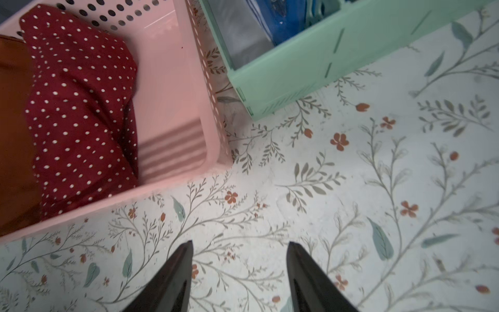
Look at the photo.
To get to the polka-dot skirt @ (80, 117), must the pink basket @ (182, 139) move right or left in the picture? left
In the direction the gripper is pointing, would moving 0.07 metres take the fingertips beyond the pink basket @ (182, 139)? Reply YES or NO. NO
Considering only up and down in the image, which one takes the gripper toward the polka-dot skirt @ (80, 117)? up
